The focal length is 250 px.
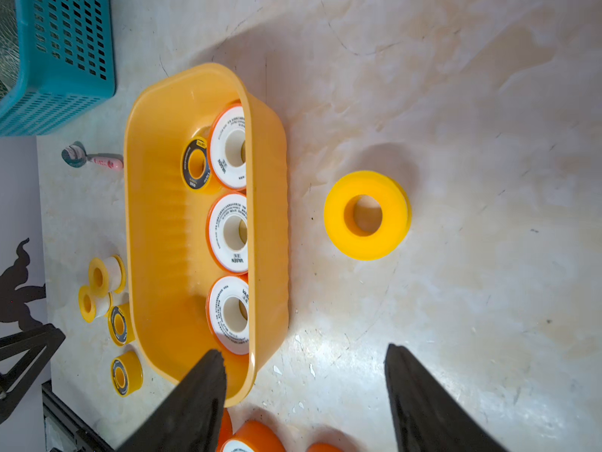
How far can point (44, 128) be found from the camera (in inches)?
18.09

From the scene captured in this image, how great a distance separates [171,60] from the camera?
31.2 cm

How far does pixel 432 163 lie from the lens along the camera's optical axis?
172 mm

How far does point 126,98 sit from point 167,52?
4.08 inches

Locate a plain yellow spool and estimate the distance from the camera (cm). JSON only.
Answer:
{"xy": [367, 215], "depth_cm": 19.7}

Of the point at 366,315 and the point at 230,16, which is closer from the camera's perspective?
the point at 366,315

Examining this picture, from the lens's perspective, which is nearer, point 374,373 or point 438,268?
point 438,268

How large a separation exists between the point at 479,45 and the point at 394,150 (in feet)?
0.249

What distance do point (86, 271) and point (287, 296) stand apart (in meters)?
0.442

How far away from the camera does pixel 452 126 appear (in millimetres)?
165

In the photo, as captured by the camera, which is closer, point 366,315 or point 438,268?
point 438,268

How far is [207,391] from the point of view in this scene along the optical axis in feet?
0.269

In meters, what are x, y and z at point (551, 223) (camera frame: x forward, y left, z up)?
(0.143, -0.146, 0.001)

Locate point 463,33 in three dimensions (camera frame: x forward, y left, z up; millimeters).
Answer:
(158, -106, 116)

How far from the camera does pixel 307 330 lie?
0.233 meters

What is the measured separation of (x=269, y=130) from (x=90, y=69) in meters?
0.319

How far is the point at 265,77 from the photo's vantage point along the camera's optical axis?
23.9 cm

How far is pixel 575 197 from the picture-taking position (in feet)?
0.451
